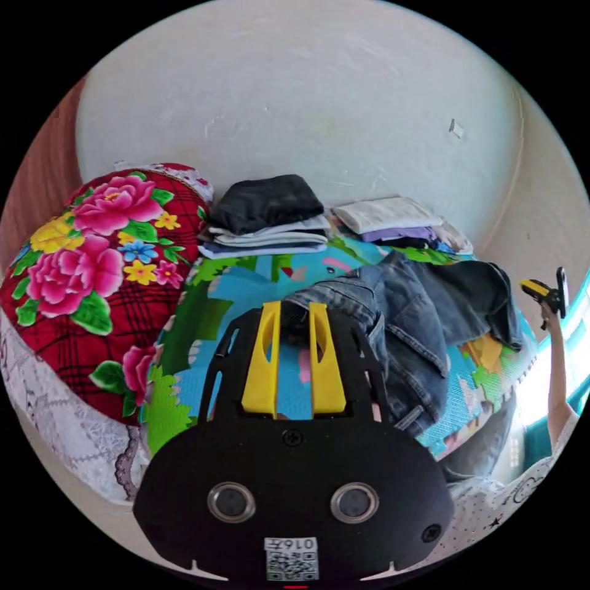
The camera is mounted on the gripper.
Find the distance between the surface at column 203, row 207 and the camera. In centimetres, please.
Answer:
Estimated at 57.7 cm.
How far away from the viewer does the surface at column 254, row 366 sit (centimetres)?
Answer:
Maybe 7.6 cm.
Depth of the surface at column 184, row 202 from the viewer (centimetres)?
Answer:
It's roughly 48.4 cm from the lens.
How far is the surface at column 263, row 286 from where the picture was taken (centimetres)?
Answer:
Depth: 48.0 cm.
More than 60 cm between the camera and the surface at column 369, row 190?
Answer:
yes
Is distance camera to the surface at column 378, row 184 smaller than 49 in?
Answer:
yes
